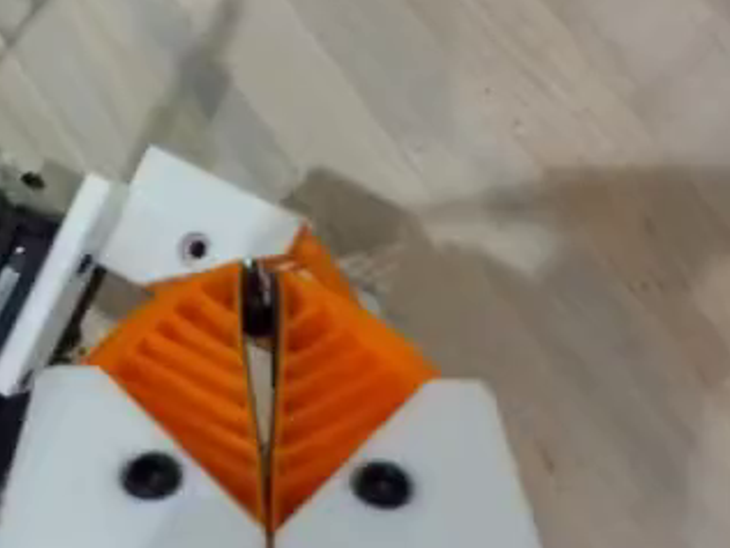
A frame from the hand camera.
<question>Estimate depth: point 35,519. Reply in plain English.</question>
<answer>The camera sees point 35,519 at a depth of 127 millimetres.</answer>
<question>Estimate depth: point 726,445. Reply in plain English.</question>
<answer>The camera sees point 726,445 at a depth of 391 millimetres.</answer>
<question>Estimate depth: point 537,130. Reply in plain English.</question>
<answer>The camera sees point 537,130 at a depth of 392 millimetres.</answer>
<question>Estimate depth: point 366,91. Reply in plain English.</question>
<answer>The camera sees point 366,91 at a depth of 405 millimetres.</answer>
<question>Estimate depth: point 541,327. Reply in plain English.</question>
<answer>The camera sees point 541,327 at a depth of 401 millimetres.</answer>
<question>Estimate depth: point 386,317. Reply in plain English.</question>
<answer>The camera sees point 386,317 at a depth of 415 millimetres.</answer>
